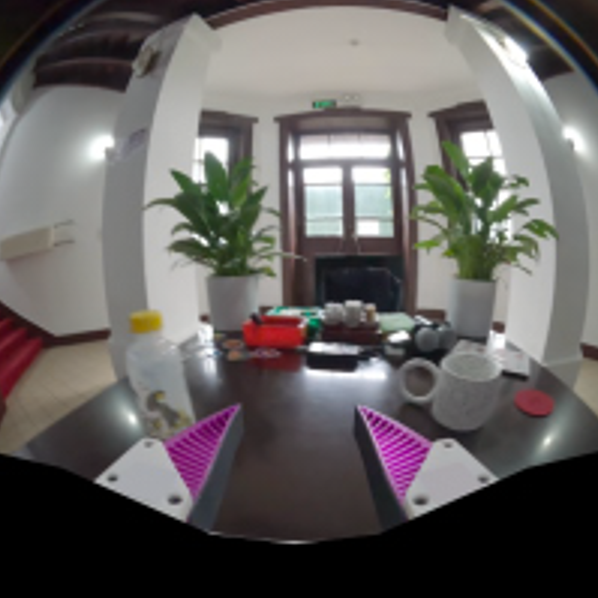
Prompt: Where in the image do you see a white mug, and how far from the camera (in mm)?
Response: (464, 389), 293 mm

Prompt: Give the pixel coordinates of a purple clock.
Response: no purple clock in this image

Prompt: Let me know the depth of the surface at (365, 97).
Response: roughly 3182 mm

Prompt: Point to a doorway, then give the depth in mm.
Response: (344, 196), 3883 mm

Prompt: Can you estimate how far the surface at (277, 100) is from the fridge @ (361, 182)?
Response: not in frame

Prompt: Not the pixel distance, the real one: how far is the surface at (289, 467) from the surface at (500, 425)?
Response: roughly 343 mm

